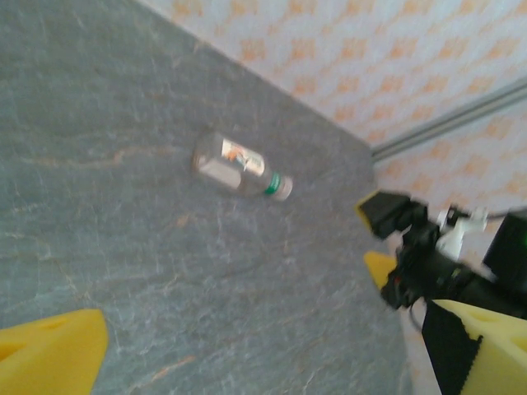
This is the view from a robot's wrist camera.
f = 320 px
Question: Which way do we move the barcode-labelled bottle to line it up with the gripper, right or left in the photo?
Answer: right

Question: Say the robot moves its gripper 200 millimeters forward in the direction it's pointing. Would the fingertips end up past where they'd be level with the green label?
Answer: no

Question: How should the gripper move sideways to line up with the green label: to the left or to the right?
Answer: right

